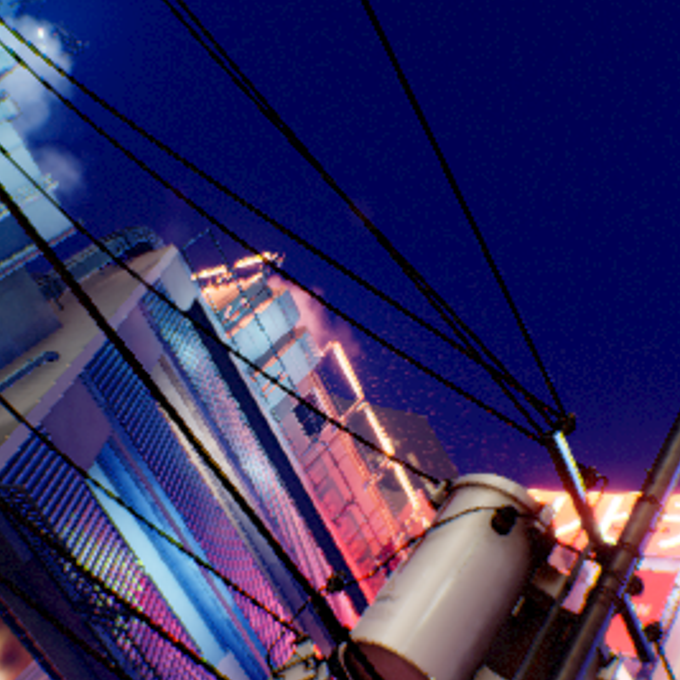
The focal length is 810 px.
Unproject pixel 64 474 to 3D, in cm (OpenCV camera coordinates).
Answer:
(-441, 218, 1253)

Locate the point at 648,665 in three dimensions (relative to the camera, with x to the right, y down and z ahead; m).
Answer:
(11.01, 11.91, 29.62)

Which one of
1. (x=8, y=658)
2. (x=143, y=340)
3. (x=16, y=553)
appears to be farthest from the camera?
(x=143, y=340)

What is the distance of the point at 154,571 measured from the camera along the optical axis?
16.0 m

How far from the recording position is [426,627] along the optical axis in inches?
193

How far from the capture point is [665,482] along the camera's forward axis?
258 inches

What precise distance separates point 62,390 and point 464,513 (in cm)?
957

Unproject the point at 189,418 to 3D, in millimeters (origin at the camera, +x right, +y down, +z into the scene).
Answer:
(-3661, 1955, 19168)

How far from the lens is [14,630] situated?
1245cm

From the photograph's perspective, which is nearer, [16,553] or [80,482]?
[16,553]

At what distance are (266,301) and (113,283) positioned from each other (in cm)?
566

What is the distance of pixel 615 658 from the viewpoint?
6.16m

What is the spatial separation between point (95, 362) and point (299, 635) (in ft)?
31.8

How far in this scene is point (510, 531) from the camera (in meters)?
5.55

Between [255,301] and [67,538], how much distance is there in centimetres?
1314

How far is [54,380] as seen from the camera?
13.3 m

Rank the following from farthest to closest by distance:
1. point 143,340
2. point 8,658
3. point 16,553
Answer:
point 143,340, point 8,658, point 16,553

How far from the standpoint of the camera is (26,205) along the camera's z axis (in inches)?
578

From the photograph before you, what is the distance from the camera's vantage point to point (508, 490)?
18.8ft

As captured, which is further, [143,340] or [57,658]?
[143,340]

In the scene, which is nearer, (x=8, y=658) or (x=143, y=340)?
(x=8, y=658)

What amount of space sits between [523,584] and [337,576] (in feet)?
4.72

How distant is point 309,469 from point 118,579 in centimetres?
1262
